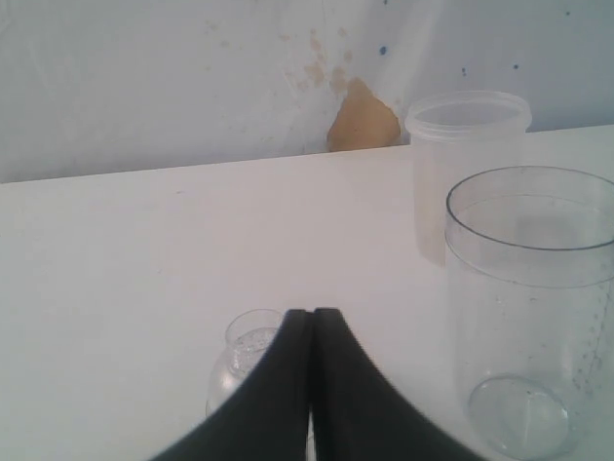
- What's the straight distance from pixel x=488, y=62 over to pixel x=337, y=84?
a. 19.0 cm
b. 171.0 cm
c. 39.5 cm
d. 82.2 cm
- a
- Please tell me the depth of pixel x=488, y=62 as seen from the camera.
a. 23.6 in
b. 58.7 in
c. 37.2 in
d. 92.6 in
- a
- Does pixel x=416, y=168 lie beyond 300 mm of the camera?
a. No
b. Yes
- b
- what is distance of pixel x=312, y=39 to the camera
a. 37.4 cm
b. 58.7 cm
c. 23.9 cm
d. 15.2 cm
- b
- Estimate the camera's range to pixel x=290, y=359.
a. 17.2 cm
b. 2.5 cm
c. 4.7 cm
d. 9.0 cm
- d
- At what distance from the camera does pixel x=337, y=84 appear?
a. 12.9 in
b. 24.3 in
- b
